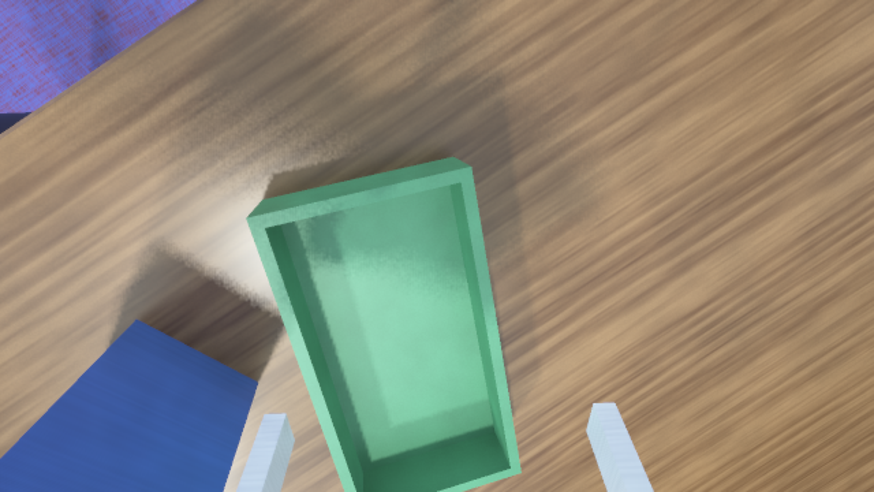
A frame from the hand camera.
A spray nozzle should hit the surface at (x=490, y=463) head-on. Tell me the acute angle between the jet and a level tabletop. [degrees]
0
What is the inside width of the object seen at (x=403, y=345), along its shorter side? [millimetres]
75
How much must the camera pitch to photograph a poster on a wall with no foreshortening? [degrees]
69
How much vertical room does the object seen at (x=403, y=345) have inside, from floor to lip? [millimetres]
26
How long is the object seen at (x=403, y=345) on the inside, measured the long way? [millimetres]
149
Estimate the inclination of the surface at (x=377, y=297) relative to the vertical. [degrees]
90
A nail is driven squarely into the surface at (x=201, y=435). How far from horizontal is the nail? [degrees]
0
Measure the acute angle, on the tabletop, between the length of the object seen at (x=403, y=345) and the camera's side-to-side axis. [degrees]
79
